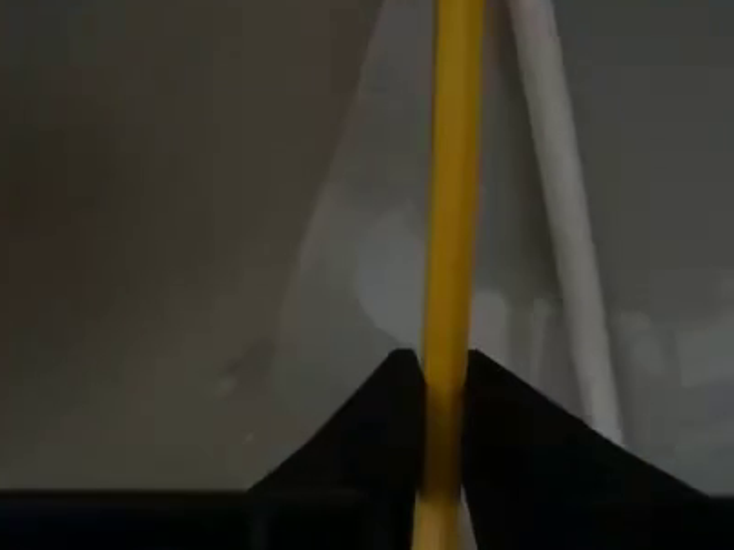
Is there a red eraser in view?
Nope
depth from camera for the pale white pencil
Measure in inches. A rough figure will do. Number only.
4
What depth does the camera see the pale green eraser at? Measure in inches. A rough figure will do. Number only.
Pale green eraser not found
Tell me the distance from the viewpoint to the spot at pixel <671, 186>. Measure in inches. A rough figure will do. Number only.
4
